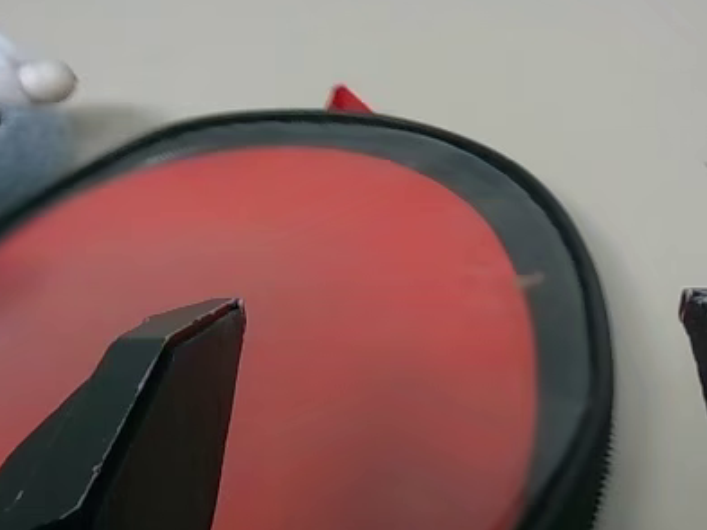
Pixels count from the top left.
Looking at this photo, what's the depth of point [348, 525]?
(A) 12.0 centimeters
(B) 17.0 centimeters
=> A
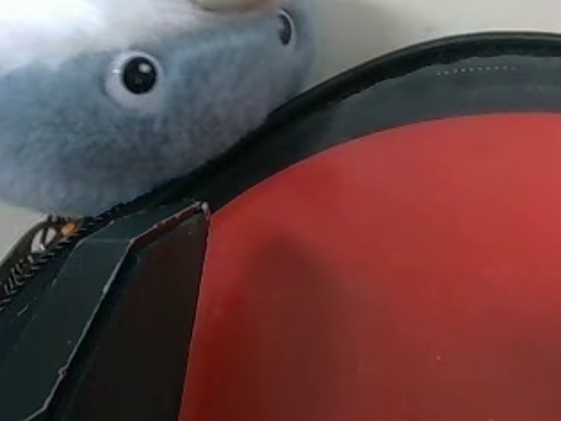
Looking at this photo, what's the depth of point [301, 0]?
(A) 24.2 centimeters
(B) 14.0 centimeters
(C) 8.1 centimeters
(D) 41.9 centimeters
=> B
